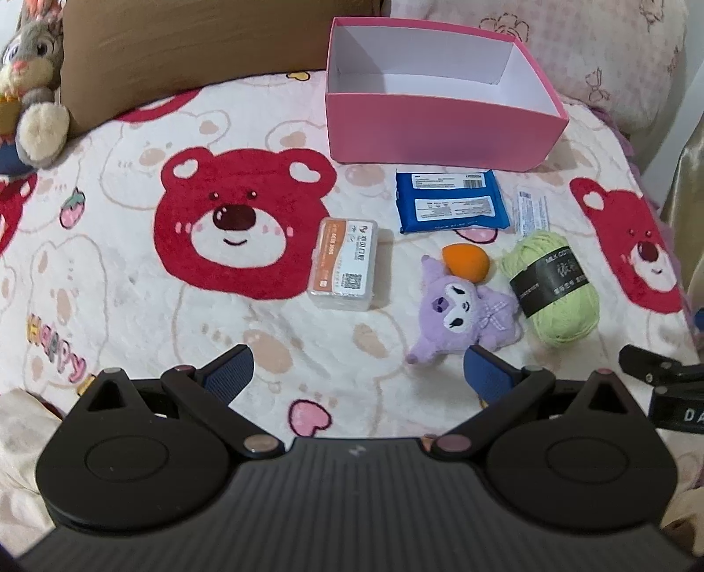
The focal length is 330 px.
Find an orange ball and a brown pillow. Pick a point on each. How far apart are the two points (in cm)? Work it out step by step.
Orange ball: at (465, 261), depth: about 32.0 cm
Brown pillow: at (130, 52), depth: about 36.1 cm
Gap across the image: about 61.2 cm
Depth gap = 36.1 - 32.0 = 4.1 cm
Distance = sqrt(gap across the image^2 + depth gap^2) = sqrt(61.2^2 + 4.1^2) = 61.3 cm
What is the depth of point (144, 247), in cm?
34.8
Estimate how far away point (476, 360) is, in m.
0.126
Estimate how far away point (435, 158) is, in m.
0.390
